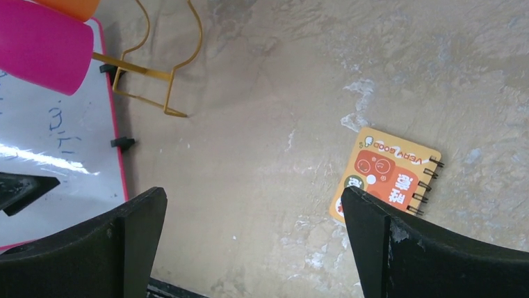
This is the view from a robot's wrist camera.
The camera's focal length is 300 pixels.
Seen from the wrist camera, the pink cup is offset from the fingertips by 219 millimetres to the left.
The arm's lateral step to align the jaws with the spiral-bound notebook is 136 millimetres to the right.
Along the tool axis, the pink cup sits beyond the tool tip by 190 millimetres.
